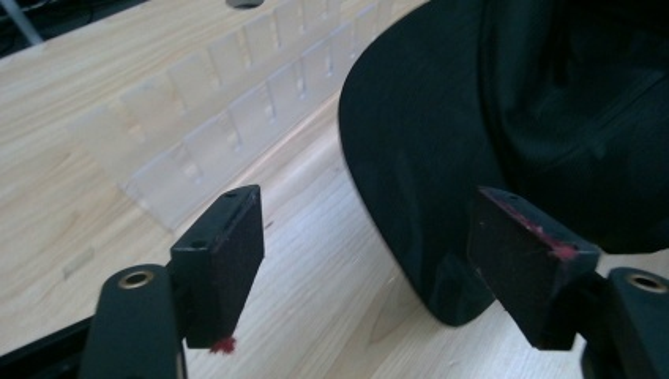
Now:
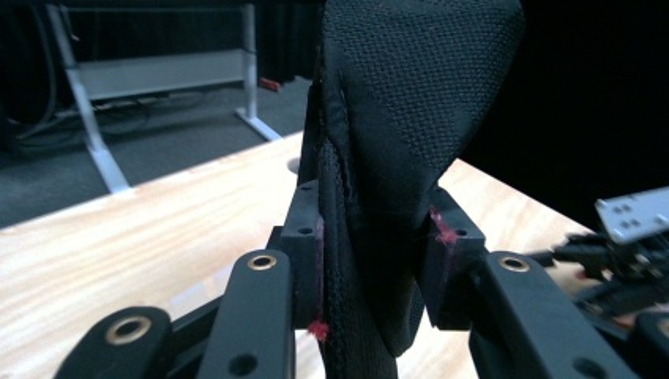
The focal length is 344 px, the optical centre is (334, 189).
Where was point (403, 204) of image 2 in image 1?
moved
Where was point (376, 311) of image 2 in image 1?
moved
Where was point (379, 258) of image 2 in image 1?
moved
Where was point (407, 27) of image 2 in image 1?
moved
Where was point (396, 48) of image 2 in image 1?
moved
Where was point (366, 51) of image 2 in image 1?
moved
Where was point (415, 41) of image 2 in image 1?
moved
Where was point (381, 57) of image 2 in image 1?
moved
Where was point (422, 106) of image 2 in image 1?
moved
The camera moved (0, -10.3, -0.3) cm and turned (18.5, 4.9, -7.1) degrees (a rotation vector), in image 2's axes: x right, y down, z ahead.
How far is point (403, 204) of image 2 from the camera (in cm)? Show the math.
Same point in image 1: it moved, so can't triangulate
Estimated depth ≈ 9.2 cm
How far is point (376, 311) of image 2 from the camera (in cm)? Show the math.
Same point in image 1: it moved, so can't triangulate
Estimated depth ≈ 10.6 cm
